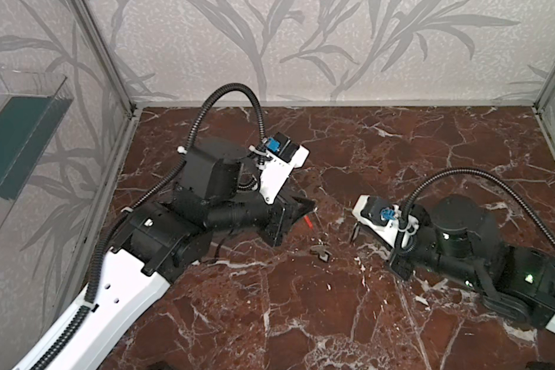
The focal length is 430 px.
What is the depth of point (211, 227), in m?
0.508
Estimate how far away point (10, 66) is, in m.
0.819
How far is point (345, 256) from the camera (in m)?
0.946
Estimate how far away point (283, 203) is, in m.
0.585
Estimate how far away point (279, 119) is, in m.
1.218
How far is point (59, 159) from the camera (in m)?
0.972
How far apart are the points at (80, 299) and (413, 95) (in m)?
1.030
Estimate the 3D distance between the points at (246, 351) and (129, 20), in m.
0.812
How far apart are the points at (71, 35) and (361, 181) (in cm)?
77.0
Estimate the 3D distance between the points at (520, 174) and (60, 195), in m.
1.095
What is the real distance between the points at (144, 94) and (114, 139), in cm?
15.2
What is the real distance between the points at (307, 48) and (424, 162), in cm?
42.6
